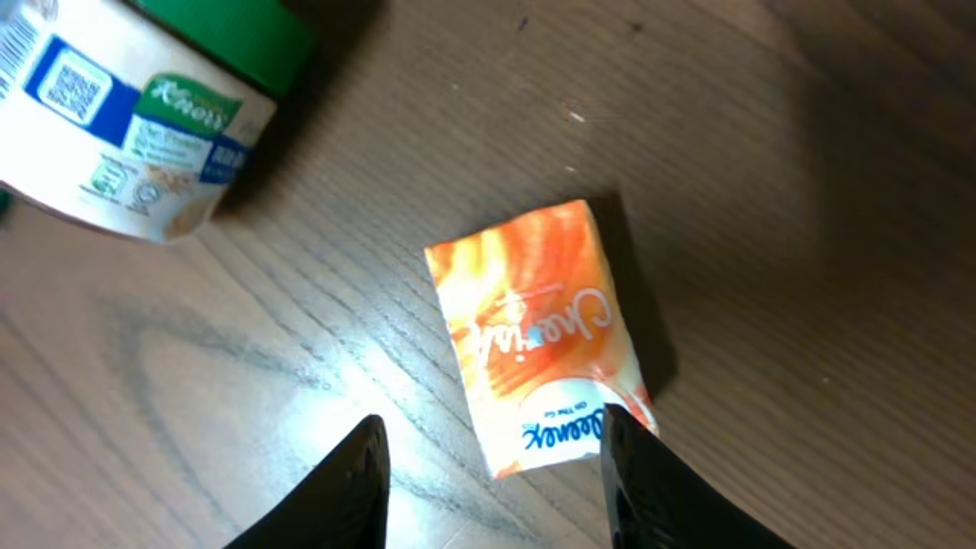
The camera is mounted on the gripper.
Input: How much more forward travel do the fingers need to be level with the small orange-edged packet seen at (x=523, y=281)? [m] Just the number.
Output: 0.056
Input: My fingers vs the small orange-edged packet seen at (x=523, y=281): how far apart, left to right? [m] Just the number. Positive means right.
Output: 0.011
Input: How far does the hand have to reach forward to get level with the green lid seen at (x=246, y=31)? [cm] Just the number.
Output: 8.2
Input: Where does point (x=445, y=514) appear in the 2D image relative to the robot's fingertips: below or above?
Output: below
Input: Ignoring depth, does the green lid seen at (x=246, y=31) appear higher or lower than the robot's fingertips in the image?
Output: higher
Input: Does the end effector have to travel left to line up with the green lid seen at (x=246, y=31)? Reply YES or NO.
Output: YES
